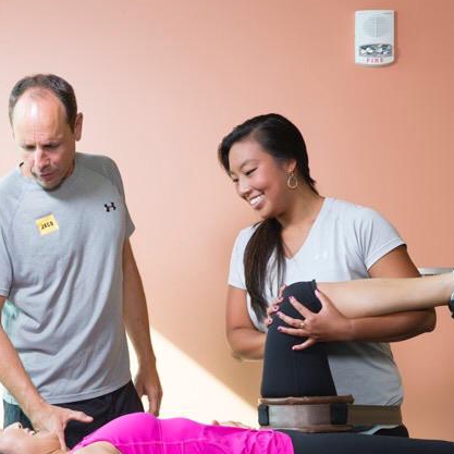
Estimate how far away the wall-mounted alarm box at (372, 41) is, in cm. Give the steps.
Opposite edges: (374, 9), (374, 66)
Actual size ≈ 18.3 cm
Apparent size = 66 − 9 = 57 px
Focal length ≈ 920 px
Distance = focal length × actual size / apparent size = 920 × 18.3 / 57 = 295.4 cm
